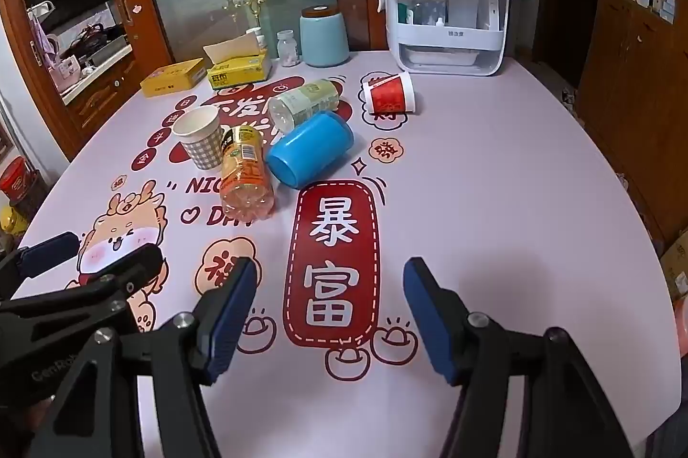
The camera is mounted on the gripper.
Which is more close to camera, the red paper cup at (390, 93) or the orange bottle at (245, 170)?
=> the orange bottle
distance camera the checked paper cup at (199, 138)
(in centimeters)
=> 36.3 cm
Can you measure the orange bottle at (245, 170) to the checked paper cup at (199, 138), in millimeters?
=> 102 mm
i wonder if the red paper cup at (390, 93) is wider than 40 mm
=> yep
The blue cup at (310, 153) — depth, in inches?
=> 13.9 in
